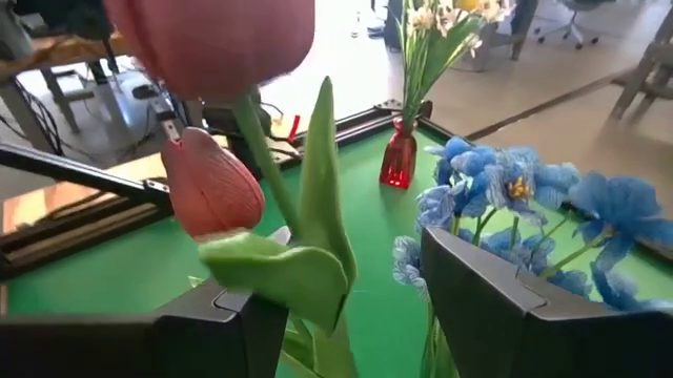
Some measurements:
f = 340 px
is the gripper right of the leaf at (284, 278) Yes.
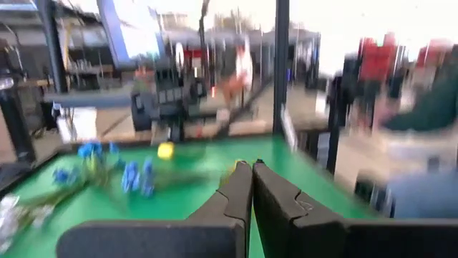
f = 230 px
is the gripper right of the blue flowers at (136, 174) Yes.
